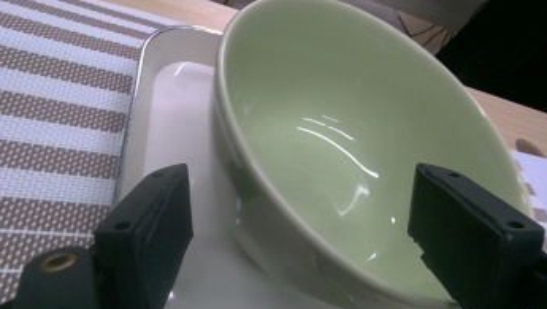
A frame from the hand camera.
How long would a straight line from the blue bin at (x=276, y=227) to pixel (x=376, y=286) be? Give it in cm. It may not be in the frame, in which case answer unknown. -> unknown
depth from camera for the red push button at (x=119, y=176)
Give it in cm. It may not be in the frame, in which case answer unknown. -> unknown
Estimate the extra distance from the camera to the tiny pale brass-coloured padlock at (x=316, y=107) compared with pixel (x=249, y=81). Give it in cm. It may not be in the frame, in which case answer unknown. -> unknown
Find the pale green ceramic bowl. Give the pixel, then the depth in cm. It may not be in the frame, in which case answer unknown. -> (x=344, y=141), 17.4 centimetres
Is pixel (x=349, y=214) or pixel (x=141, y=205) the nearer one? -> Pixel (x=141, y=205).
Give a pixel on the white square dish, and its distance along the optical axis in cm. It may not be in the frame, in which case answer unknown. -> (x=170, y=118), 15.8 centimetres
